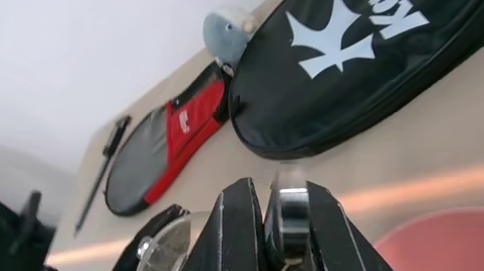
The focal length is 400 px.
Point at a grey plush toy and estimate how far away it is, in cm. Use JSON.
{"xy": [228, 28], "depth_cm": 46.3}
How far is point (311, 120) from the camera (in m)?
0.332
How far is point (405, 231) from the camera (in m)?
0.204
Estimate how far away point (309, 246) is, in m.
0.073
